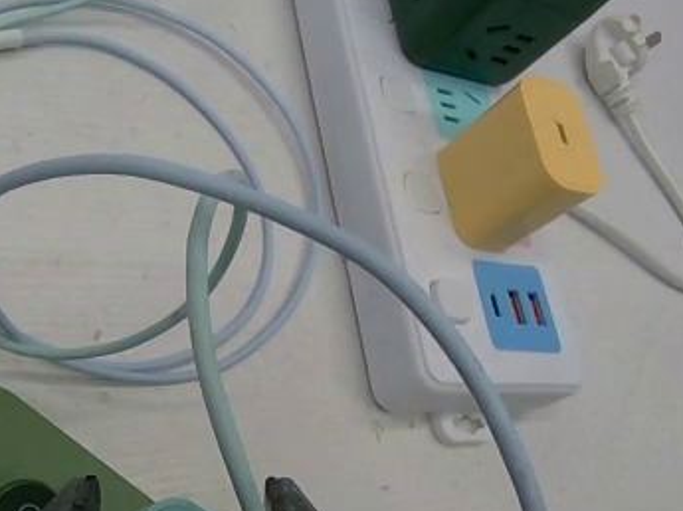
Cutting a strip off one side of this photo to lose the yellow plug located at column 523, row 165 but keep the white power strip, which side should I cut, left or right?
right
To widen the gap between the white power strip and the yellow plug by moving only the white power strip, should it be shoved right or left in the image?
left
